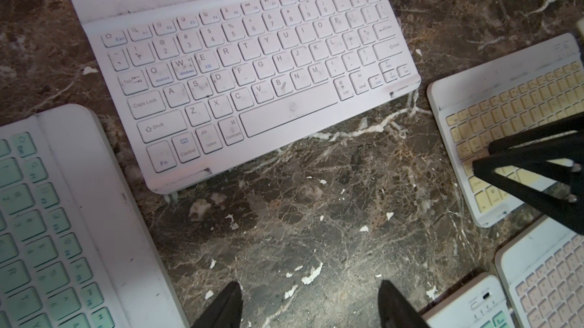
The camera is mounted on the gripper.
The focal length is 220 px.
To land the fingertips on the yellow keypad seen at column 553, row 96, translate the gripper 303 millimeters right, 41 millimeters up and 216 millimeters forward.
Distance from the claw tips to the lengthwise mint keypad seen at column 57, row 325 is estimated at 164 millimeters.
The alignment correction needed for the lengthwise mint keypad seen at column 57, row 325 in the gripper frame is 154 millimeters left and 54 millimeters down.
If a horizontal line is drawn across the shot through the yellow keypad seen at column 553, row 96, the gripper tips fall below it.
